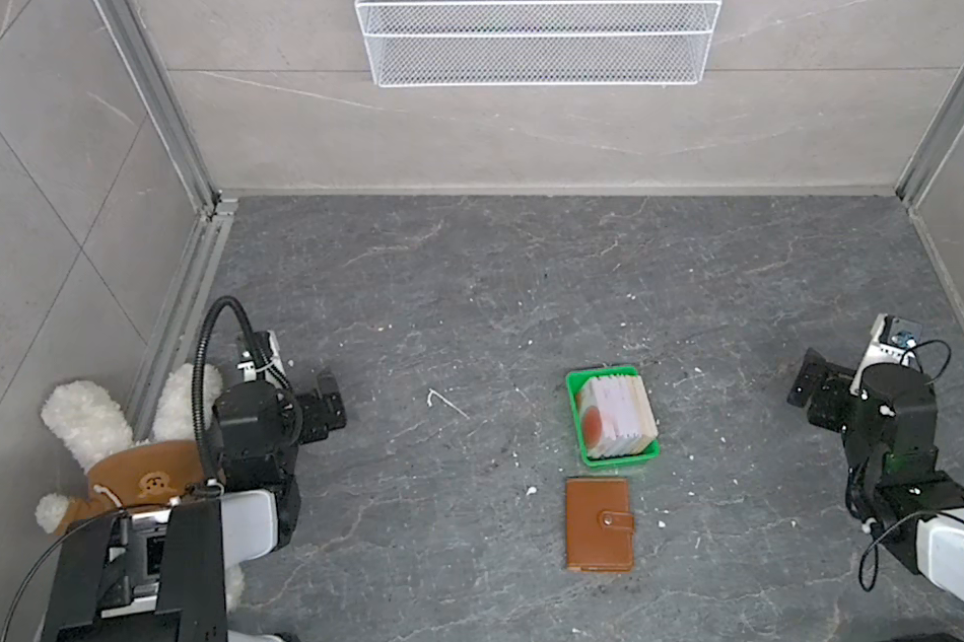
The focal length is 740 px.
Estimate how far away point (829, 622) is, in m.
0.818
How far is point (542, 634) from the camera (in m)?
0.809
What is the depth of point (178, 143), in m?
1.150
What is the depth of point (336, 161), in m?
1.220
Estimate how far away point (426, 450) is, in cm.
94.5
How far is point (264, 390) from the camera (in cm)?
73.8
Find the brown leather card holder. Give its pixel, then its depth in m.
(599, 521), 0.864 m
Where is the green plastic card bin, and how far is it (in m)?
(574, 379), 0.968 m
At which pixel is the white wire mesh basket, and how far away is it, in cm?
(412, 31), 95.5 cm
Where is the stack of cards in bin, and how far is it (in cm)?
(616, 412), 92.2 cm
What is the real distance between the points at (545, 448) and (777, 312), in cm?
40.7
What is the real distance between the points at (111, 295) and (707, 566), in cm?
84.5
